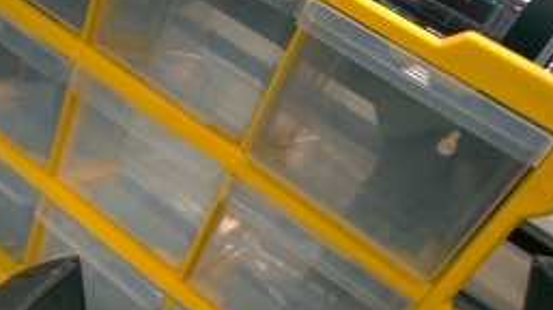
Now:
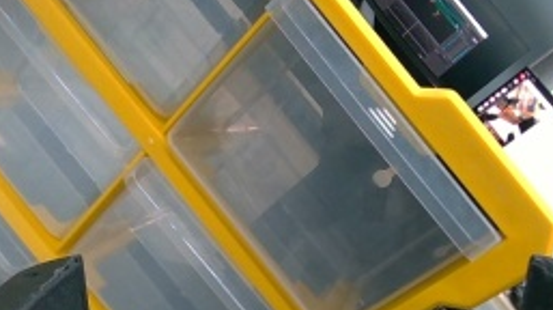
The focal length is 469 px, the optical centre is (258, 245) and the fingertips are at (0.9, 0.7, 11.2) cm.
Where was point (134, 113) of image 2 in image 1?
[215, 144]
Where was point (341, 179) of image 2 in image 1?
[406, 158]
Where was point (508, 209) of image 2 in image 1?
out of view
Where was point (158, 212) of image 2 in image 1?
[254, 221]
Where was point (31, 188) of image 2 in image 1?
[148, 237]
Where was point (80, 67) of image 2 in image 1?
[167, 123]
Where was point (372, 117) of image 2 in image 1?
[406, 75]
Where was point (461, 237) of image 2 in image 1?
[519, 150]
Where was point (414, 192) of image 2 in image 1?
[461, 123]
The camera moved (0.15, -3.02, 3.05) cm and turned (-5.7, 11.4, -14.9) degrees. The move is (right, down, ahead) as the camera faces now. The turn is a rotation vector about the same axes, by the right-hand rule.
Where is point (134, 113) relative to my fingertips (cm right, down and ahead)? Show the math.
Same point in image 1: (215, 144)
Lens distortion: small
With the camera's turn undone = (215, 144) rotated by (5.7, -11.4, 14.9) degrees = (152, 69)
Parallax in y = 69 − 113 = -44 px
Pixels from centre = 69 − 245 = -176 px
Depth = (focal length × move down − pixels from centre × move ahead) / parallax = (469 × (-3.02) − (-176) × 3.05) / (-44) = (-1416.38 − (-536.8)) / (-44) = -879.58 / (-44) = 20.0 cm
Right of the camera = (x − centre x) × depth / focal length = (134 − 258) × 20.0 / 469 = -5.3 cm
Down from the camera = (y − centre y) × depth / focal length = (113 − 245) × 20.0 / 469 = -5.6 cm
From the fingertips = (right, down, depth) − fingertips = (-5.3, -5.6, 20.0) − (0.9, 0.7, 11.2) = (-6.2, -6.3, 8.8) cm
If I closed now, would that point be between the fingertips? no
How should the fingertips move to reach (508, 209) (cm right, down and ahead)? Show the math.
Same point in image 1: out of view, so can't triangulate
Depth ≈ 16.2 cm
Right of the camera = (x − centre x) × depth / focal length = (508 − 258) × 16.2 / 469 = 8.6 cm
Down from the camera = (y − centre y) × depth / focal length = (209 − 245) × 16.2 / 469 = -1.2 cm
From the fingertips = (right, down, depth) − fingertips = (8.6, -1.2, 16.2) − (0.9, 0.7, 11.2) = (7.7, -1.9, 5.0) cm
If I closed now, would that point be between the fingertips? no
